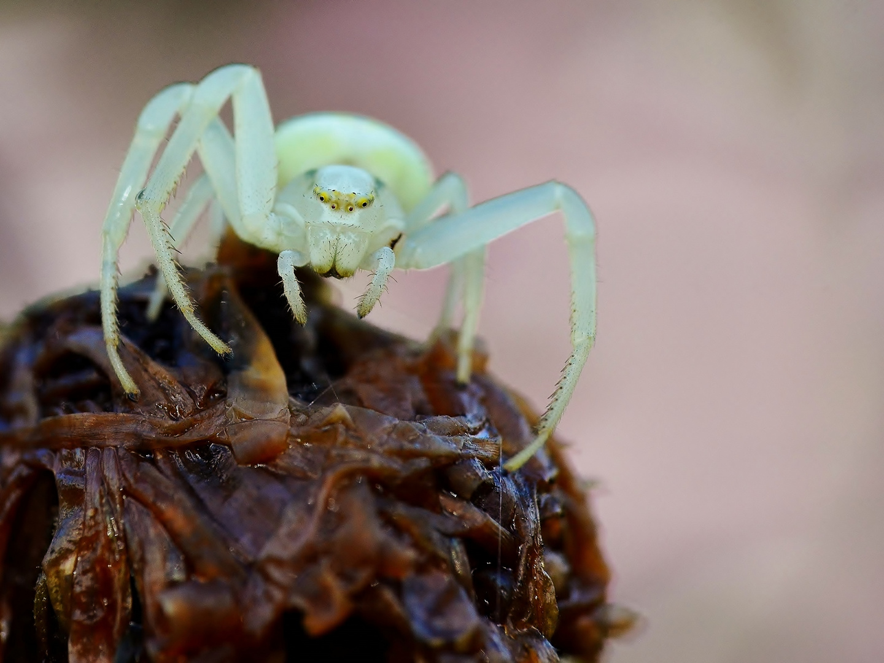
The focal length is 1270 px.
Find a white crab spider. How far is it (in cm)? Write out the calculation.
Pixel: (327, 213)
Opposite edges: (129, 156), (592, 283)
Size in pixels = sqrt((592 - 129)**2 + (283 - 156)**2) = 480 px
True size ~ 1.2 cm
Distance = focal length * true size / size in pixels = 1270 * 1.2 / 480 = 3.2 cm
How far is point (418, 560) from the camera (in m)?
0.023
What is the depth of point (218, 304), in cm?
2.8
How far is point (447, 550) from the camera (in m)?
0.024
